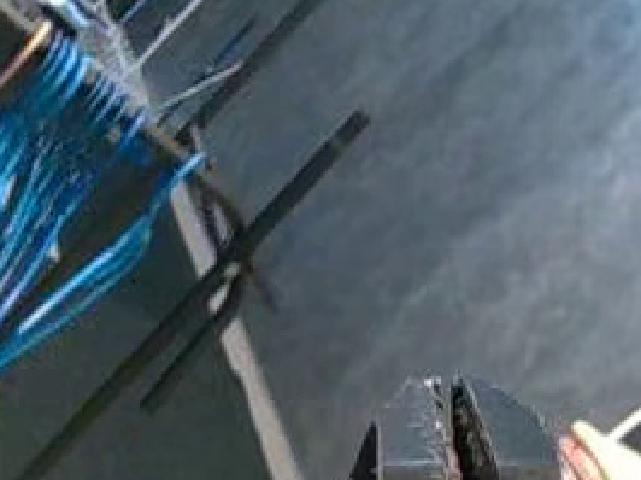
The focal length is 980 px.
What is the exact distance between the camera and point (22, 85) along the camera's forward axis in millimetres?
593

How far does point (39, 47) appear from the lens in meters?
0.583

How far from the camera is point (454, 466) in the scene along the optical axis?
8.4cm

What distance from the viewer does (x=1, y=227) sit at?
620mm
